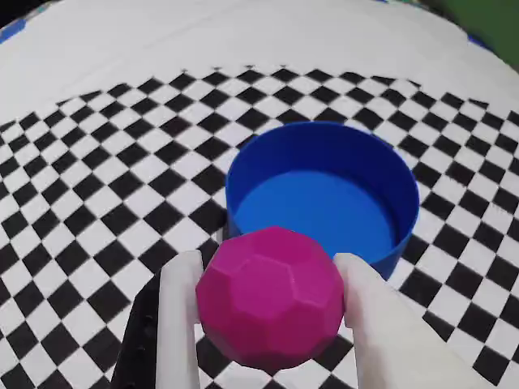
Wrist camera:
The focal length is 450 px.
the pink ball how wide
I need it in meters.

0.037 m

